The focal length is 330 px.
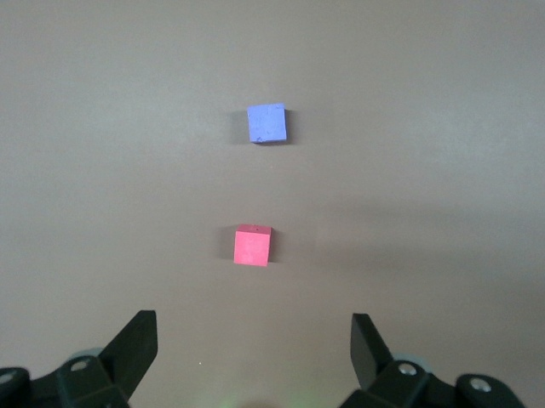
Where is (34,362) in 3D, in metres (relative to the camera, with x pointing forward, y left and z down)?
(0.695, 0.511, 0.329)

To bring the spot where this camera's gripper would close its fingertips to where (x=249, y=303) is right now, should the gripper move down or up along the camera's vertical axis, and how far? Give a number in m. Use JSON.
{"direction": "down", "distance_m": 0.131}

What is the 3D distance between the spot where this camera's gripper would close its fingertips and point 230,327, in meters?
0.545

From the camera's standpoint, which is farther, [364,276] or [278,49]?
[364,276]

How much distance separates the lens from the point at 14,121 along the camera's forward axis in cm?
61.8

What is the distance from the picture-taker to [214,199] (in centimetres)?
63.1

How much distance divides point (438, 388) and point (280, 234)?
537mm

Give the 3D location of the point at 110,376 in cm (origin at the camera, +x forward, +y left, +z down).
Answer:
(11.5, 5.8, 6.0)

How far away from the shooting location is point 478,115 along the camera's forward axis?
1.946 feet

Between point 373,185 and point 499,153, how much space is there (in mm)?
237

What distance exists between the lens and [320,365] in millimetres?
678

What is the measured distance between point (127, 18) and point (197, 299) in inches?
21.34

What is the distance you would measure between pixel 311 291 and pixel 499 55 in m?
0.549

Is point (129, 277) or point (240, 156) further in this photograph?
point (129, 277)

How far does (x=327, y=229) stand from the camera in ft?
2.078

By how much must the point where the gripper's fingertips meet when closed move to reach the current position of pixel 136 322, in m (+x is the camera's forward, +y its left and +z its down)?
(-0.030, 0.046, -0.015)

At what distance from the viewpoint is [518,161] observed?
604mm

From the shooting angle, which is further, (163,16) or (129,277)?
(129,277)

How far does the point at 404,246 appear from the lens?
635 millimetres

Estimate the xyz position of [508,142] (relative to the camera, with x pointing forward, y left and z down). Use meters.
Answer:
(0.599, -0.428, -0.120)

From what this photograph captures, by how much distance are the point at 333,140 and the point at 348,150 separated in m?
0.034

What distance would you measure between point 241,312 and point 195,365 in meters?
0.157

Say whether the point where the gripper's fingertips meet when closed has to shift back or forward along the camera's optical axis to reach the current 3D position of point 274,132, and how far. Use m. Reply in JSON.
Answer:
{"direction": "forward", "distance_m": 0.388}

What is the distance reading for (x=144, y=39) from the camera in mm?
589

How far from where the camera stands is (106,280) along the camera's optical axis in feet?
2.175
